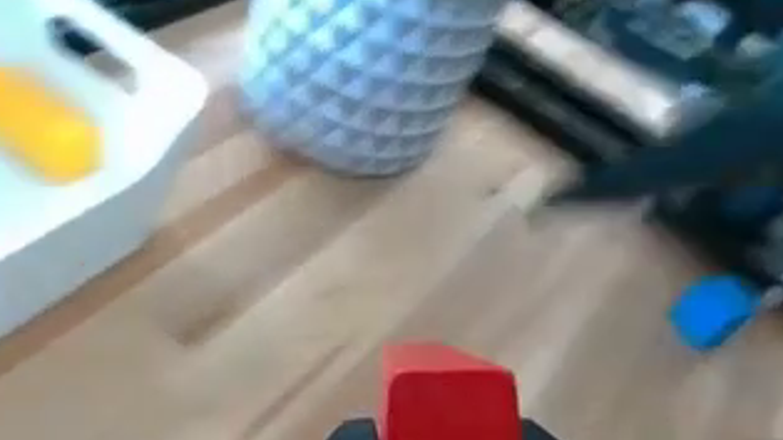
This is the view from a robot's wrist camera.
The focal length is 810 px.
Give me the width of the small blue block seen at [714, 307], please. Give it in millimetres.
Roughly 47 millimetres.
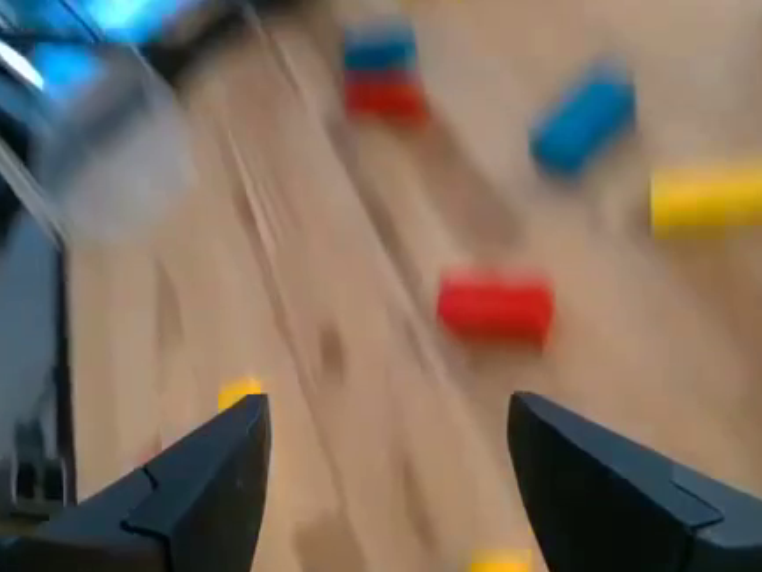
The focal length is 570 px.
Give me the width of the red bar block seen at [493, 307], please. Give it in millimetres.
Roughly 37 millimetres.
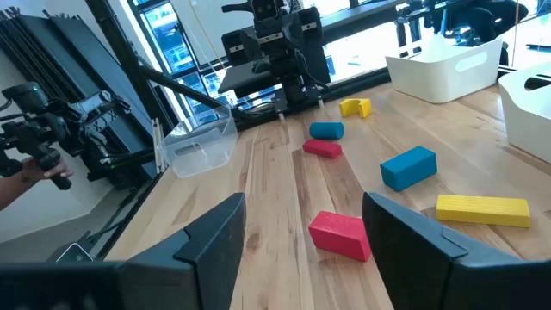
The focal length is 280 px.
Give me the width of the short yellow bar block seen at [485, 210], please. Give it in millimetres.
Roughly 25 millimetres.
